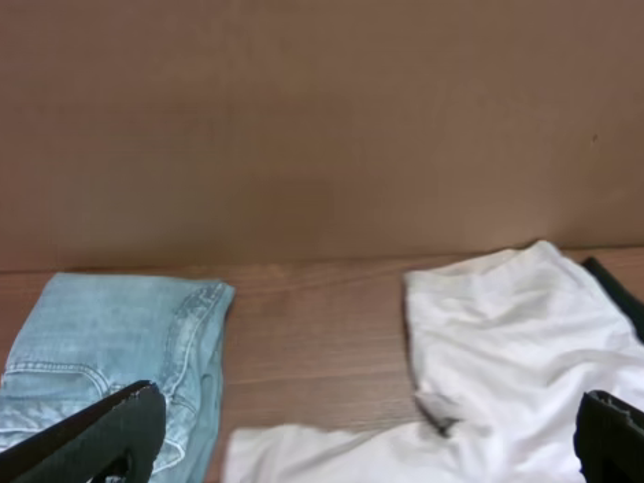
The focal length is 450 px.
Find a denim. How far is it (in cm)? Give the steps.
Location: (119, 330)
Endpoints: (8, 356), (220, 393)
Size in pixels = sqrt((220 - 8)^2 + (393 - 356)^2) = 215 px
True size ≈ 22.4 cm
Distance = focal length * true size / size in pixels = 450 * 22.4 / 215 = 46.9 cm
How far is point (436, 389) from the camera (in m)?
0.55
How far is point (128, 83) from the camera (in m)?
0.34
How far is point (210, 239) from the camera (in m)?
0.55
